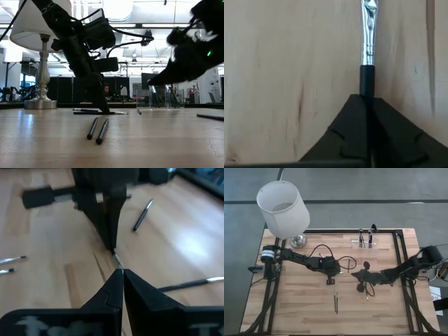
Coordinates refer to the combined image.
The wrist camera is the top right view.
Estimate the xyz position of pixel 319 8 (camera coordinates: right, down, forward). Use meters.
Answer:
(-0.007, -0.034, 0.117)

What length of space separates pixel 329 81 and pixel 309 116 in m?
0.02

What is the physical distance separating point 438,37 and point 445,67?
0.01 m

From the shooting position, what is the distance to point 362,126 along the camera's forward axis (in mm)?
79

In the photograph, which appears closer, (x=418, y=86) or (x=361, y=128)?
(x=361, y=128)

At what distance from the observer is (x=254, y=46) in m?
0.12

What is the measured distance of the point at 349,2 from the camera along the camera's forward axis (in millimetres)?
116

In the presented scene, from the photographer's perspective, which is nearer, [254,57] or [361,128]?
[361,128]

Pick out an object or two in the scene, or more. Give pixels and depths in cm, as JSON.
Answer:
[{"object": "brush", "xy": [368, 35], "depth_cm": 11.2}]

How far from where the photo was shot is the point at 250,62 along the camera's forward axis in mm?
120

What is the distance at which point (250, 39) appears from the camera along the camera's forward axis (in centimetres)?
12.1

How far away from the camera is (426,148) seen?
0.07 meters

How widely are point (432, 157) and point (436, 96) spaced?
0.05m

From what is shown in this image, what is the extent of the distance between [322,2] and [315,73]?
0.104ft

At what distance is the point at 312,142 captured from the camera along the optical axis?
11.4 cm

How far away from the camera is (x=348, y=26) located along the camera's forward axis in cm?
11.5

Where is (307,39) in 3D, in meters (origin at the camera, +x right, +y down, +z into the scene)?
(-0.012, -0.020, 0.117)
